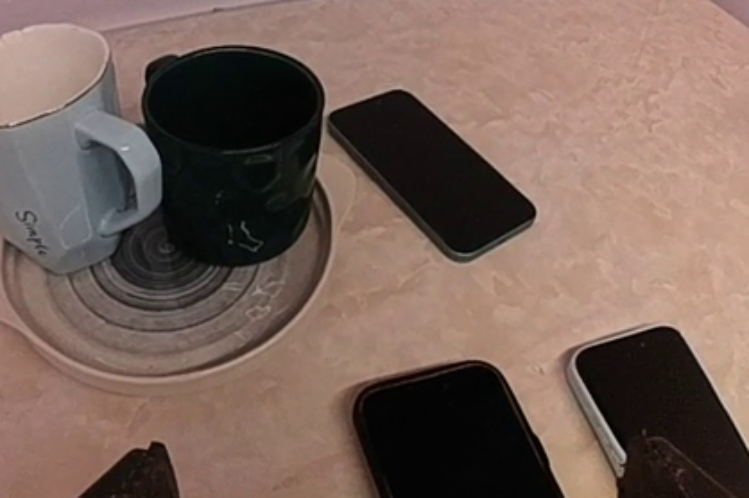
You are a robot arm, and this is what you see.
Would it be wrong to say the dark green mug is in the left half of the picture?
no
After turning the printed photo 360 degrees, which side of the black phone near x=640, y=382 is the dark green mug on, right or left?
left
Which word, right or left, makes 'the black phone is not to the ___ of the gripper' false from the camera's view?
right
